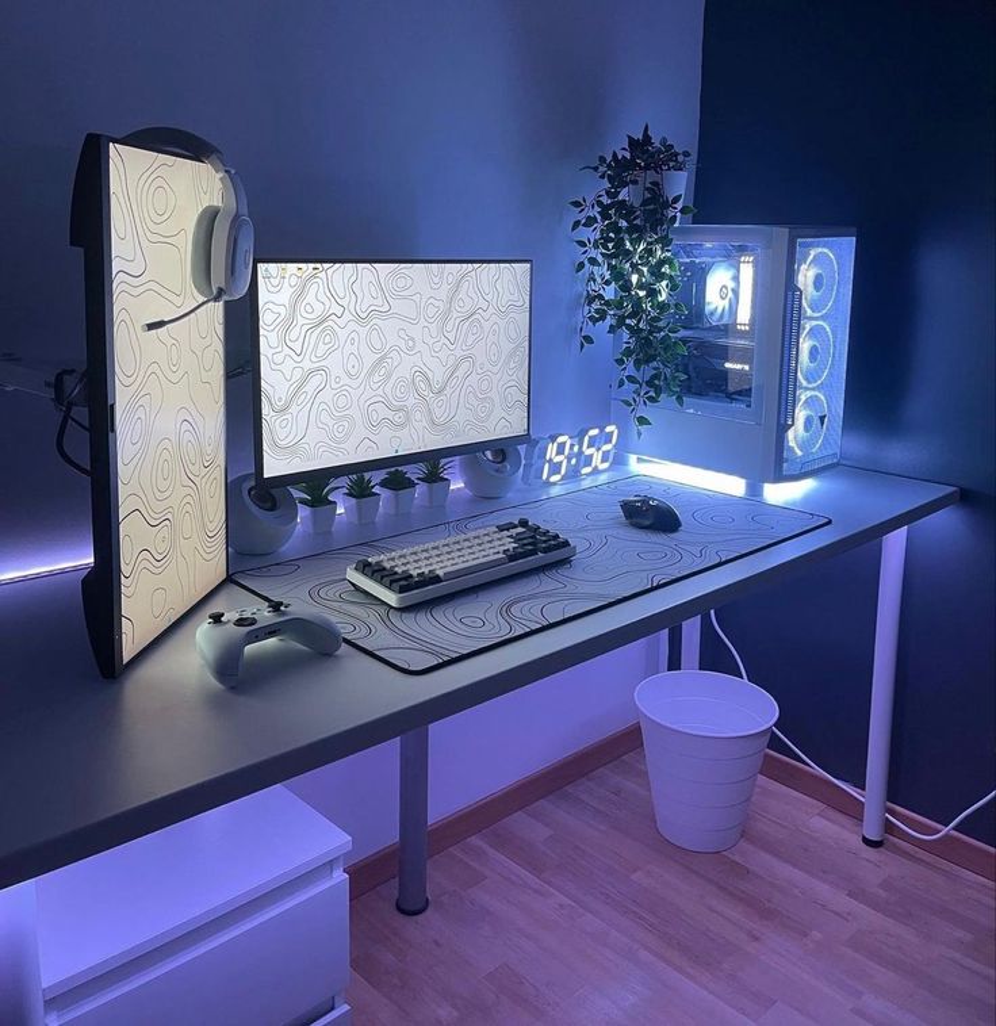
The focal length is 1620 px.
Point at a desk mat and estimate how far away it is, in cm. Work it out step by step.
Position in the image: (536, 589)
Edge pixels: (248, 589), (828, 520)
Span in the image = √((828 − 248)² + (589 − 520)²) = 584 px
Real span ≈ 83.4 cm
Distance = focal length × real span ÷ span in the image = 1620 × 83.4 ÷ 584 = 231.3 cm
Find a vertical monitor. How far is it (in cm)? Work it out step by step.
Position in the image: (150, 395)
Edge pixels: (142, 148), (150, 639)
Span in the image = √((150 − 142)² + (639 − 148)²) = 491 px
Real span ≈ 60.3 cm
Distance = focal length × real span ÷ span in the image = 1620 × 60.3 ÷ 491 = 199.0 cm
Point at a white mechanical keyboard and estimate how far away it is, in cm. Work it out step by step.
Position in the image: (458, 563)
Edge pixels: (355, 585), (566, 539)
Span in the image = √((566 − 355)² + (585 − 539)²) = 216 px
Real span ≈ 30.4 cm
Distance = focal length × real span ÷ span in the image = 1620 × 30.4 ÷ 216 = 228.0 cm
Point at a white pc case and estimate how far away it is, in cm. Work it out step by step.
Position in the image: (759, 352)
Edge pixels: (738, 474), (781, 228)
Span in the image = √((781 − 738)² + (474 − 228)²) = 250 px
Real span ≈ 43.7 cm
Distance = focal length × real span ÷ span in the image = 1620 × 43.7 ÷ 250 = 283.2 cm
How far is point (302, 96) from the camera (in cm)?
247.5
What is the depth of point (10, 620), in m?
2.108
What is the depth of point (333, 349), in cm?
240.8
